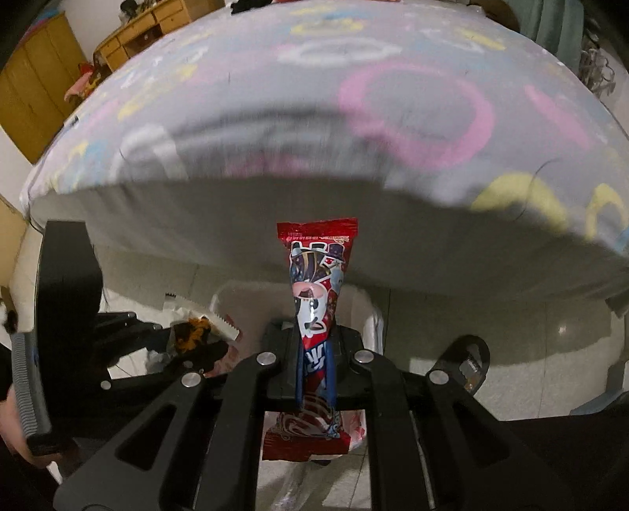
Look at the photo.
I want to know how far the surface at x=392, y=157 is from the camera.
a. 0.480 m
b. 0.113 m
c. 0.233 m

b

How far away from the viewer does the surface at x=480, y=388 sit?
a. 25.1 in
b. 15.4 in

b

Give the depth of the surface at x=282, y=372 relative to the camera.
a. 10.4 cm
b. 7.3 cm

b

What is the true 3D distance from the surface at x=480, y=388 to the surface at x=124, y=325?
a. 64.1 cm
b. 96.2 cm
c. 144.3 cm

a

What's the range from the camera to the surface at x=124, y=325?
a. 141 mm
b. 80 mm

a

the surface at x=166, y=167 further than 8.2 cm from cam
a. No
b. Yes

b

